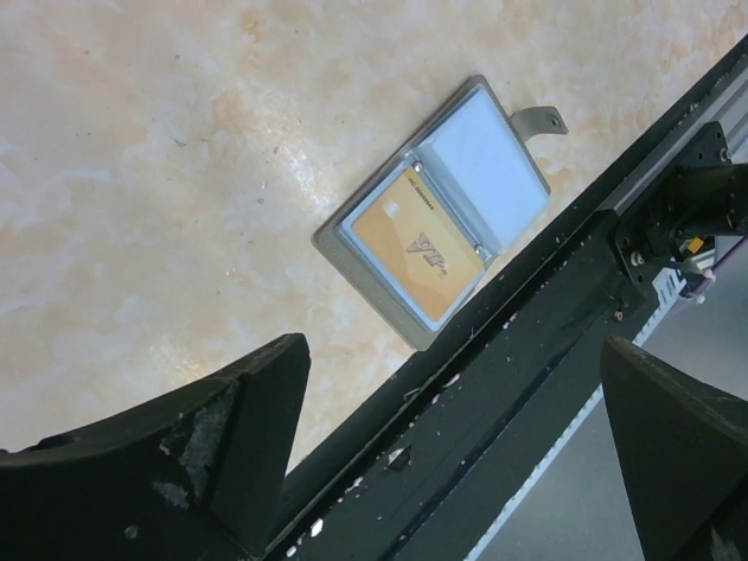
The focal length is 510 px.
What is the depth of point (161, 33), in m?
0.24
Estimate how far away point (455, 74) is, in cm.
33.5
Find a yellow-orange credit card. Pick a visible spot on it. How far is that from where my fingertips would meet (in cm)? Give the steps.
Where the fingertips would meet: pixel (450, 351), depth: about 14.9 cm
Yellow-orange credit card: pixel (409, 231), depth: about 31.4 cm
Forward = object depth - fingertip depth = 31.4 - 14.9 = 16.5 cm
Right of the fingertips: about -2.5 cm
Down from the fingertips: about -5.2 cm
Distance = sqrt(forward^2 + right^2 + down^2) = sqrt(16.5^2 + (-2.5)^2 + (-5.2)^2) = 17.5 cm
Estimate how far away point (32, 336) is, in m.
0.22
